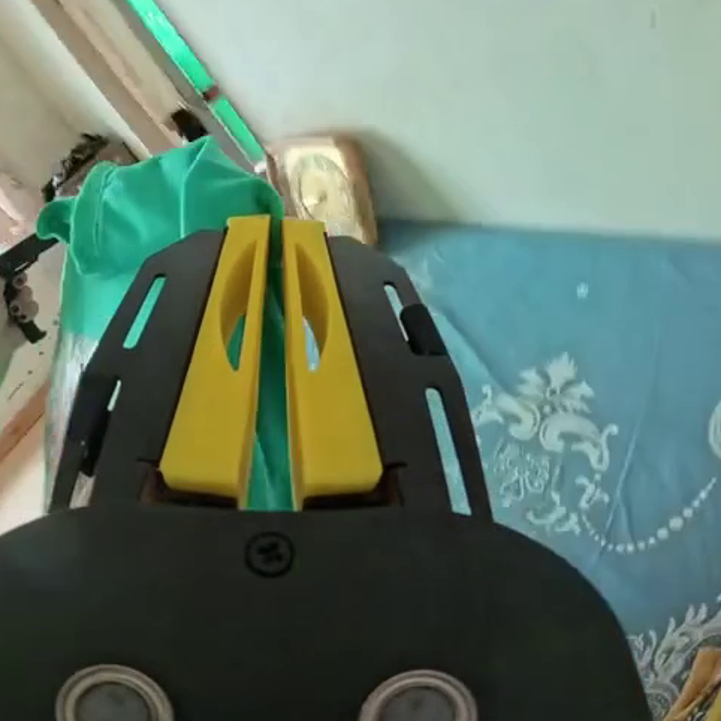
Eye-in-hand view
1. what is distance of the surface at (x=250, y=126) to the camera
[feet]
About 4.7 ft from the camera.
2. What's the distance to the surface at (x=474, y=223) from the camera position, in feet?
That's 4.2 ft.
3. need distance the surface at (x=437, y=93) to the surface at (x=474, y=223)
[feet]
They're about 1.5 ft apart.
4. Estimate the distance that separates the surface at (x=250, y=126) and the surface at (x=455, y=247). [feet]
Roughly 3.2 ft in a straight line.
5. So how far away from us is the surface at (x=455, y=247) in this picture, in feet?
4.1 ft, roughly.
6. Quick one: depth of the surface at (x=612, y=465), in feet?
2.5 ft.
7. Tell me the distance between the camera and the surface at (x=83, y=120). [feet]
About 7.6 ft.
